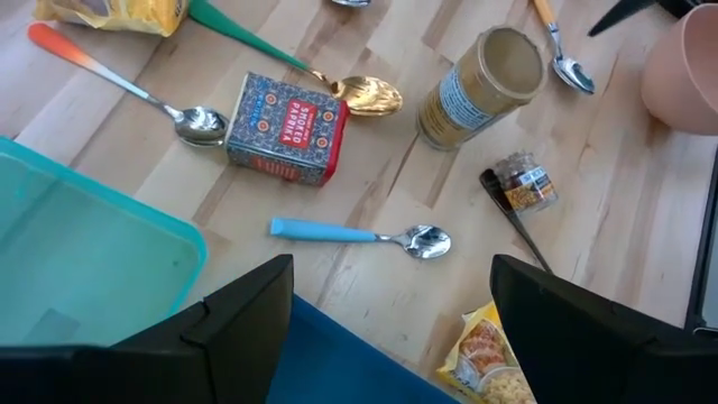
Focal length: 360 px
* **the spot at pixel <607, 115> camera distance:** 42.7 cm.
* **greater camera distance (the spot at pixel <643, 267>, the spot at pixel <111, 76>):** The spot at pixel <643, 267>.
* **the spot at pixel <72, 141> z distance from camera:** 26.8 cm.
* **closer to viewer the spot at pixel <515, 292> vs the spot at pixel <60, 217>:** The spot at pixel <515, 292>.
* **camera depth of the spot at pixel <466, 119>:** 28.8 cm.
